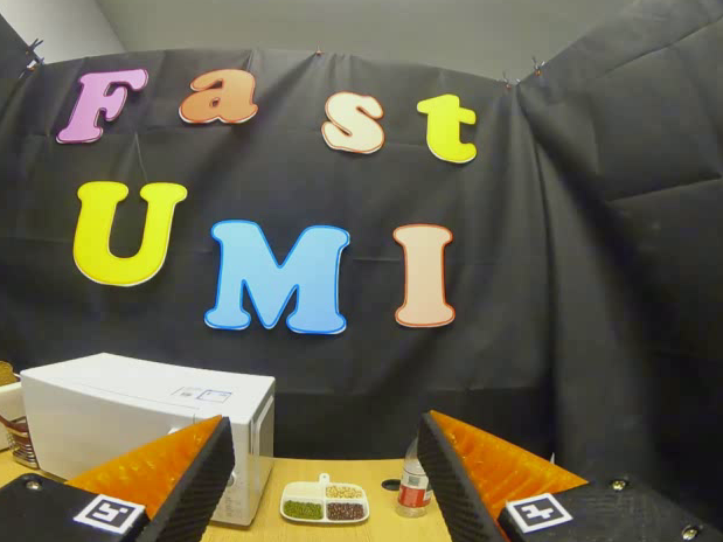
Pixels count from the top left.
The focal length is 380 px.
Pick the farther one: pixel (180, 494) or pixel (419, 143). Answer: pixel (419, 143)
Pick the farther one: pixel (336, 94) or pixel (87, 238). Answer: pixel (336, 94)
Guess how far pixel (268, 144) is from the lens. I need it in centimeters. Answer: 95.0
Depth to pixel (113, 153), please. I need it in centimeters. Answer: 85.5
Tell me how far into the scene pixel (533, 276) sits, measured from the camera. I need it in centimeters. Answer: 94.7
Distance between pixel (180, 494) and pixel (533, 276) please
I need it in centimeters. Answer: 101.4
